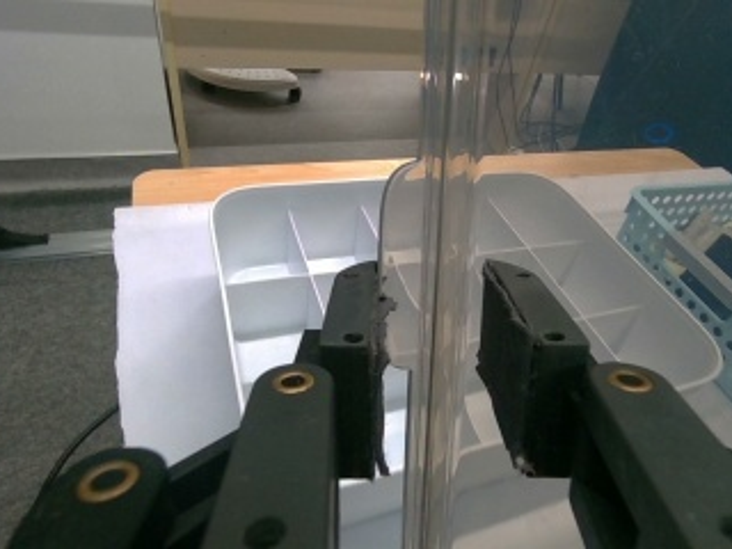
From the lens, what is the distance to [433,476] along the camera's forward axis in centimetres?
9.4

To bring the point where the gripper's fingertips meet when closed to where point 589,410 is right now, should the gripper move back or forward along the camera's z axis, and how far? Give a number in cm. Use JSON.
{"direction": "back", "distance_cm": 4.5}

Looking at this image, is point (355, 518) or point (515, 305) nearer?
point (515, 305)

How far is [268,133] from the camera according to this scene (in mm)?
1772

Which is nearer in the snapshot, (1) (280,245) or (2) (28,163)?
(1) (280,245)

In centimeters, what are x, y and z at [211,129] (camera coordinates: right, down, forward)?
(-53.4, -50.3, 173.6)

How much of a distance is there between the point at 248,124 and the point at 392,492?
1.726m

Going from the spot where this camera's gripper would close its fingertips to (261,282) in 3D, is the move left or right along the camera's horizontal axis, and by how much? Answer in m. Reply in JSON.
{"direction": "left", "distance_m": 0.084}

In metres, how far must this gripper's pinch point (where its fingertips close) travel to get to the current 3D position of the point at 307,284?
0.247

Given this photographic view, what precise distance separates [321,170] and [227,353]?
0.293m

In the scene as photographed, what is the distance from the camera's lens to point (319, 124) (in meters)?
1.870

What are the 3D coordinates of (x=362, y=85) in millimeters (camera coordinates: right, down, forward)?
(-14, -828, 2176)

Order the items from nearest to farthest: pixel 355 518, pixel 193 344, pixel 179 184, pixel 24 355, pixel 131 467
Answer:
pixel 131 467 < pixel 355 518 < pixel 193 344 < pixel 179 184 < pixel 24 355

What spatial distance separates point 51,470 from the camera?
2.930 feet

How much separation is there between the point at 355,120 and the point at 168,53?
2.569ft

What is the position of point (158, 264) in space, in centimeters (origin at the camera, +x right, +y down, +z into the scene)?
(-17.2, -0.9, 41.8)

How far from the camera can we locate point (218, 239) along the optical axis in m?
0.378

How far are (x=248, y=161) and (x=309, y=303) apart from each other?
137.2 centimetres

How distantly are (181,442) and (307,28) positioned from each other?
1367mm

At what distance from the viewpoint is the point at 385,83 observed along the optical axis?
2.245m

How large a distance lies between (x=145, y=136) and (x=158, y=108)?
0.309 ft

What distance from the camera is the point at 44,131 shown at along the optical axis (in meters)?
1.335

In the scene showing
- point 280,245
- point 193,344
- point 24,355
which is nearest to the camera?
point 193,344

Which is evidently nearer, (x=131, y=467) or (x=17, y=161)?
(x=131, y=467)

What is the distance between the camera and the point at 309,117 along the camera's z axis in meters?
1.899

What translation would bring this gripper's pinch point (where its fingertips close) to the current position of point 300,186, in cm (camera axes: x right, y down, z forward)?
(-6.5, -7.1, 28.3)

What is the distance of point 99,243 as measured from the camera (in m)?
1.291
